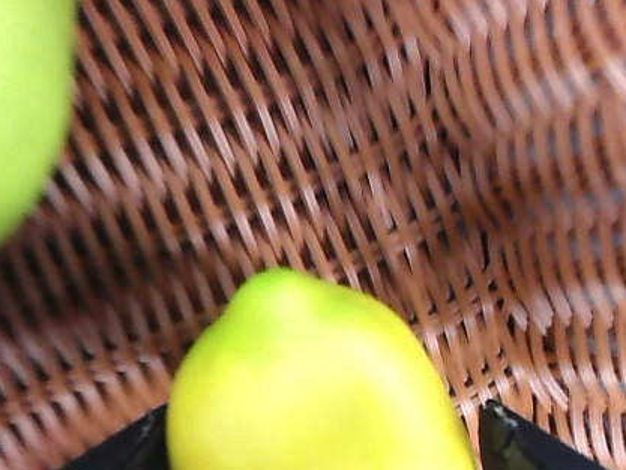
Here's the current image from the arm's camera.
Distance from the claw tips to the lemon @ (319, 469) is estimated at 2.5 cm.
